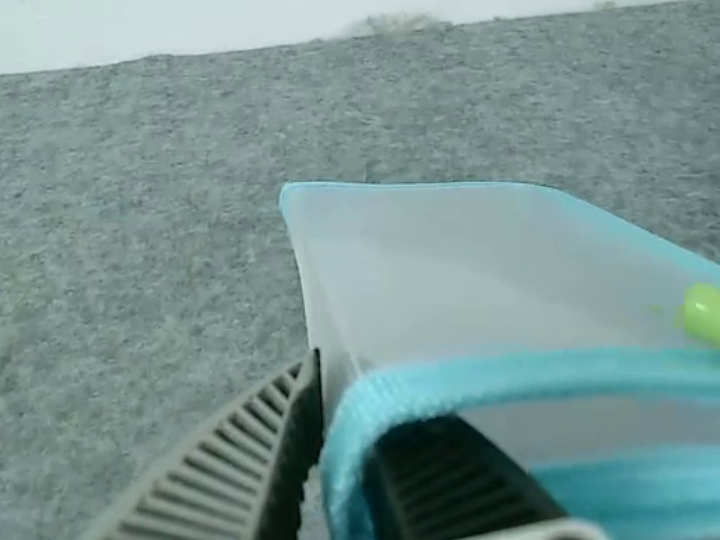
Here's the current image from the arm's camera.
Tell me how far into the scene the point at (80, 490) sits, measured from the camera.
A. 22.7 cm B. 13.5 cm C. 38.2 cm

A.

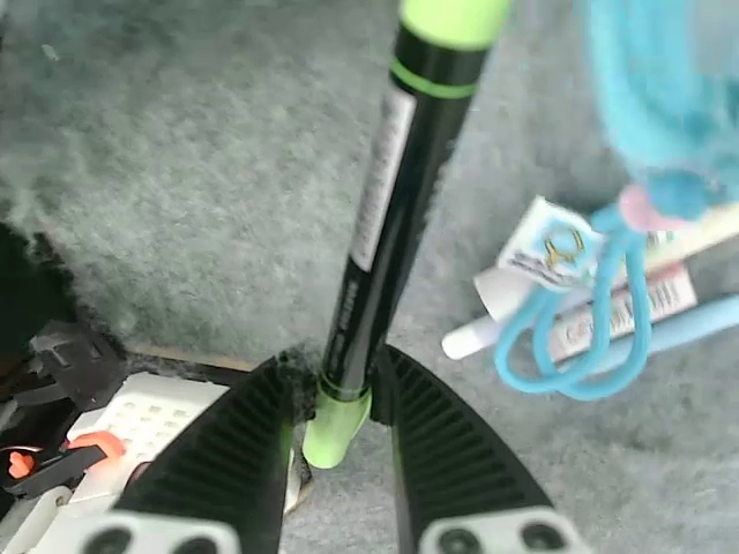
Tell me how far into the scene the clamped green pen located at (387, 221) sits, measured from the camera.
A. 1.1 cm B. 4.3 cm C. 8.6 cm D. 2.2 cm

C.

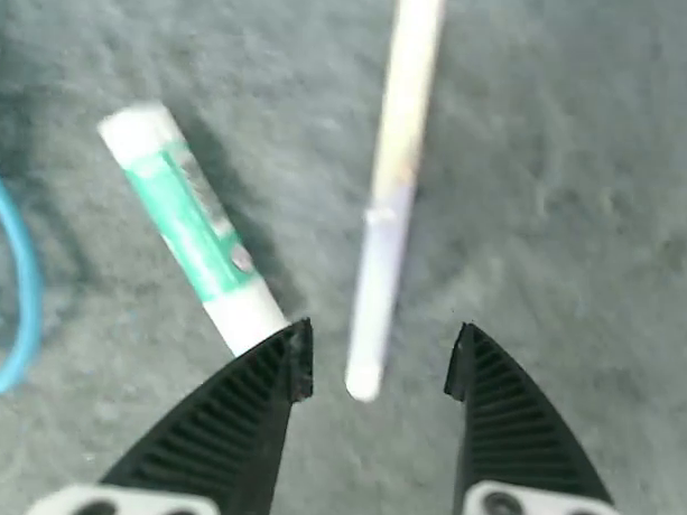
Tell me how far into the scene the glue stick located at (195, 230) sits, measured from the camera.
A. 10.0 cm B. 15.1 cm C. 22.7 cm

B.

